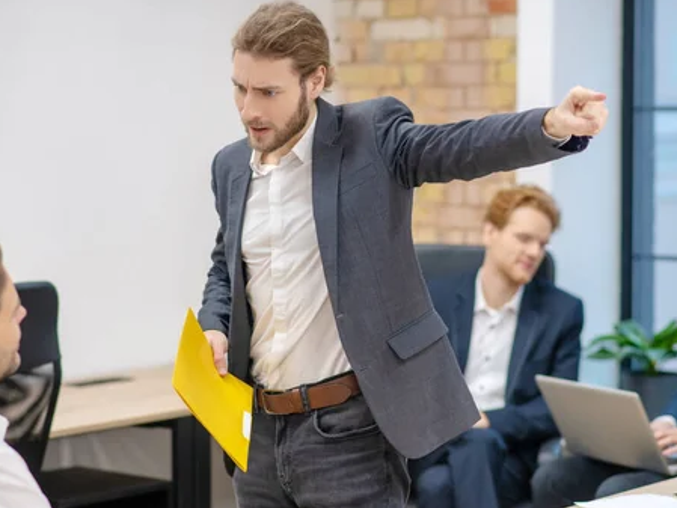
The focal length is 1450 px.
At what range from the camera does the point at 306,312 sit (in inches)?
103

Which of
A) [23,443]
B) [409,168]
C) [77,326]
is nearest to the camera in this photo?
[409,168]

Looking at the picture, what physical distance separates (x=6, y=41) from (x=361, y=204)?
2218 millimetres

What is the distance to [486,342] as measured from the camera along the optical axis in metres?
4.31

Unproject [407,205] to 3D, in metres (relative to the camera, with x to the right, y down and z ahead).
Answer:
(0.13, -0.09, 2.63)

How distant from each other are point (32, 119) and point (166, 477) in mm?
1260

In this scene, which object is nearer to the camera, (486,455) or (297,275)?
(297,275)

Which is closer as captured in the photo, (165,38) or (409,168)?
(409,168)

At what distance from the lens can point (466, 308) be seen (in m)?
4.30

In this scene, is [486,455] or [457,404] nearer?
[457,404]

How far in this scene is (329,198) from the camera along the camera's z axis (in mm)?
2581

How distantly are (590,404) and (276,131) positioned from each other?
158cm

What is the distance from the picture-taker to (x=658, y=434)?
3.90 m

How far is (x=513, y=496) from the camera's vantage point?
4.09 metres

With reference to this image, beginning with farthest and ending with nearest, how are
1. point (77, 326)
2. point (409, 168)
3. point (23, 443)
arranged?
1. point (77, 326)
2. point (23, 443)
3. point (409, 168)

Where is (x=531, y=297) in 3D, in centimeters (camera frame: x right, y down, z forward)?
(57, 13, 425)

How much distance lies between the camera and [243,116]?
256 cm

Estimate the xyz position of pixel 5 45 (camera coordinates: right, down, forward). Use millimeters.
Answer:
(-1020, -637, 4443)

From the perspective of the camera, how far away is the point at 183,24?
496cm

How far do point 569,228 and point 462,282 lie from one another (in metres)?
0.88

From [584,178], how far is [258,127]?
2.75 metres

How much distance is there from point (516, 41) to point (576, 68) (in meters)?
0.23

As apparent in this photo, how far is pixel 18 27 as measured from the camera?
4.48 meters
